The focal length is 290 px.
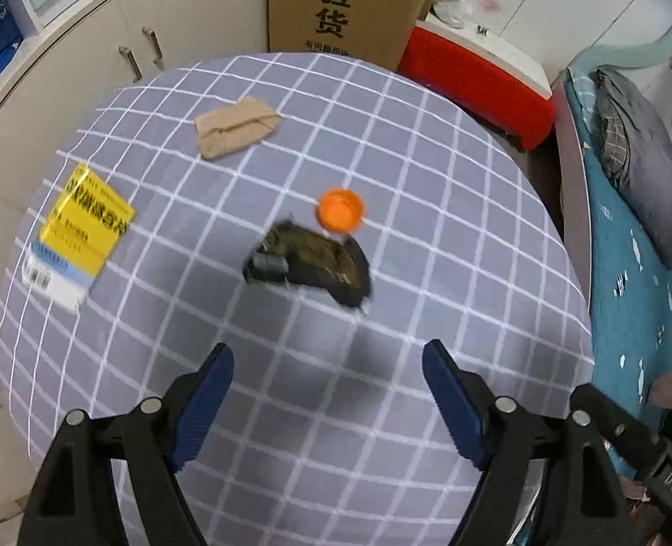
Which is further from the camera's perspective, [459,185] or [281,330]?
[459,185]

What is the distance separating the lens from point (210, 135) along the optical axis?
181 mm

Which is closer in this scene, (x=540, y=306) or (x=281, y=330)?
(x=281, y=330)

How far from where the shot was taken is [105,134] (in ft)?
0.615

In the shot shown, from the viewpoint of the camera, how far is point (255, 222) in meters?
0.189

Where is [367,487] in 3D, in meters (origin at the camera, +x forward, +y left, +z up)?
(0.159, -0.023, -0.146)

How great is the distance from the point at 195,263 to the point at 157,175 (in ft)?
0.273

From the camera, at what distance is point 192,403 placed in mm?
74

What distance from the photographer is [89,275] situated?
0.153 m

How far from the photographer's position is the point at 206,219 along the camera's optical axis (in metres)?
0.185

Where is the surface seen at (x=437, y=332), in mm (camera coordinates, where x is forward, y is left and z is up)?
(189, -70, -41)

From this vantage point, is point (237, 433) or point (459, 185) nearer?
point (237, 433)

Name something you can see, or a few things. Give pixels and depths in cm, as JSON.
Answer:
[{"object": "yellow-and-white printed leaflet", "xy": [81, 237], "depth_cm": 13.8}, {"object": "folded brown paper packet", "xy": [237, 128], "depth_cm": 18.8}, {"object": "small orange plastic bottle cap", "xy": [340, 210], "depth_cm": 18.9}, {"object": "dark crinkly snack wrapper", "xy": [315, 261], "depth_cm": 17.6}]

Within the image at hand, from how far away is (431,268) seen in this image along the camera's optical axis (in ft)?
0.653

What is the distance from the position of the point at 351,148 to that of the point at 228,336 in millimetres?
163

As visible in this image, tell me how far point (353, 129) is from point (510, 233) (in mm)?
160

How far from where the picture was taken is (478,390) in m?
0.081

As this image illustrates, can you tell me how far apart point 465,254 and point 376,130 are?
0.124 m
